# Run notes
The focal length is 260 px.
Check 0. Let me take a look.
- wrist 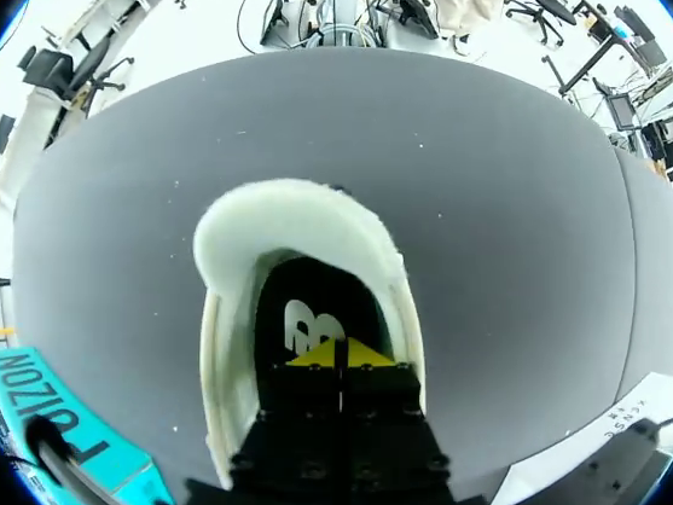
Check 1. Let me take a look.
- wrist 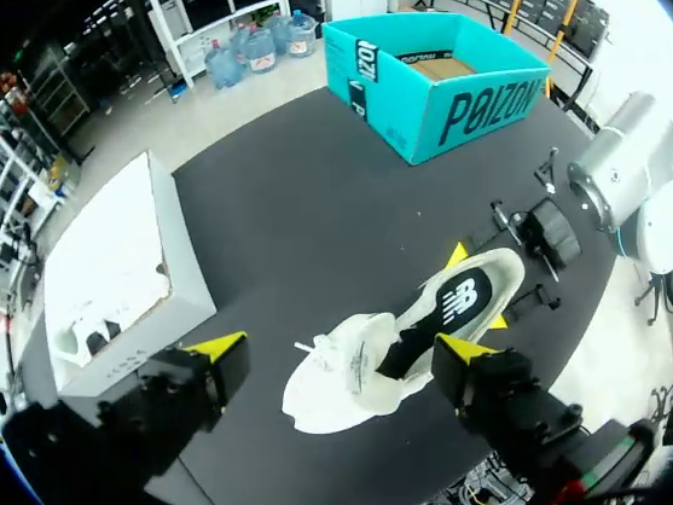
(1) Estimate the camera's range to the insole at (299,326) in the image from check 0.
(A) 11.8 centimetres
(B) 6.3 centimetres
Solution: (A)
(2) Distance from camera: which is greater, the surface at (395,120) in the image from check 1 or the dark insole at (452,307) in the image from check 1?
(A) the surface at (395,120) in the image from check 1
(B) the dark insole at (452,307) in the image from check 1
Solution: (A)
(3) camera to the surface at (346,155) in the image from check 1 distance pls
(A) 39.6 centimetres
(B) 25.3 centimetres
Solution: (A)
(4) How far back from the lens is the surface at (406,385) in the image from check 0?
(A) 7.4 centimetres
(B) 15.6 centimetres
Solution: (A)
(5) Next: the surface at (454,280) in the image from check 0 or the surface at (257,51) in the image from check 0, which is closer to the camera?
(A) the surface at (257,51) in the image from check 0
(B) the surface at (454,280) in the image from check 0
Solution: (B)
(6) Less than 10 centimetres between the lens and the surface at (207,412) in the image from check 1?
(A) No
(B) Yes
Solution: (B)
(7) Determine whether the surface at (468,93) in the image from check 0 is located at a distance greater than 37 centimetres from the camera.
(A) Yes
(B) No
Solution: (B)
